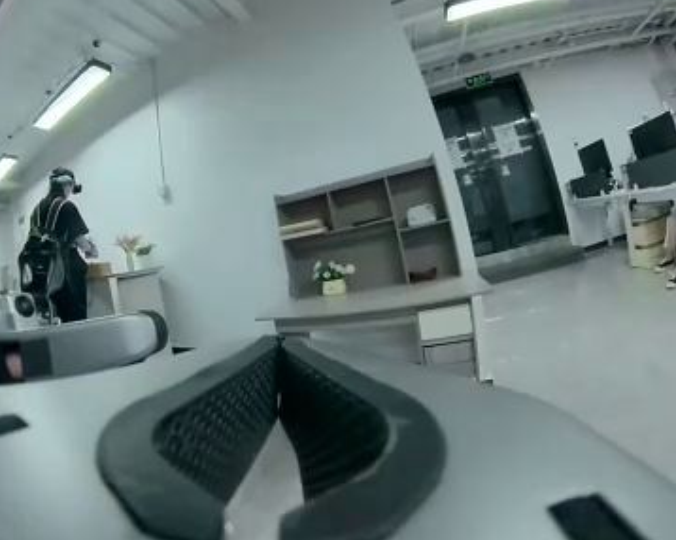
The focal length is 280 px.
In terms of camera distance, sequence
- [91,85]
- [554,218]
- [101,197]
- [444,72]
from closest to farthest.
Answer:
[91,85]
[101,197]
[444,72]
[554,218]

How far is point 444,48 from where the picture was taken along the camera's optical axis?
247.4cm

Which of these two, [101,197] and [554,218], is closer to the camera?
[101,197]

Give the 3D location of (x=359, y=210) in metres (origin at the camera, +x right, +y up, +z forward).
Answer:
(0.125, 0.323, 1.557)

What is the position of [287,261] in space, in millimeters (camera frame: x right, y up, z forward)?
(-282, 44, 1613)

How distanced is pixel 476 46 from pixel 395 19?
6.510 ft

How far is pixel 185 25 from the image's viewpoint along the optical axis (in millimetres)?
1503

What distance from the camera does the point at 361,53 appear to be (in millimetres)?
1382

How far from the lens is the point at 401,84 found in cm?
137.5

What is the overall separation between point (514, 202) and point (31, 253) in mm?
5132

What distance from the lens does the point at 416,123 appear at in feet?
4.61

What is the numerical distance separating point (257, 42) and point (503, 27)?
2674mm

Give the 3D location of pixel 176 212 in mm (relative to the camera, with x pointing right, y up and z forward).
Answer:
(-1205, 395, 1882)

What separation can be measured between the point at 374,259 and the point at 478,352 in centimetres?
69.8

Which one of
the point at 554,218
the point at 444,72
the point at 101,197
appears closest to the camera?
the point at 101,197

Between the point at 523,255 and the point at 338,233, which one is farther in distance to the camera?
the point at 523,255

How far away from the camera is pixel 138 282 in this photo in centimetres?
160.8

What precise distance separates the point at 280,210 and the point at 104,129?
222.0cm

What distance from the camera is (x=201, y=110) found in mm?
1691

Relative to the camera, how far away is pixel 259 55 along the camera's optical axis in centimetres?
151.6

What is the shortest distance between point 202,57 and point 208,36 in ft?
0.64

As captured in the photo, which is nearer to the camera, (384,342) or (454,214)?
(454,214)

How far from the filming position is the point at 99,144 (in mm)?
2029
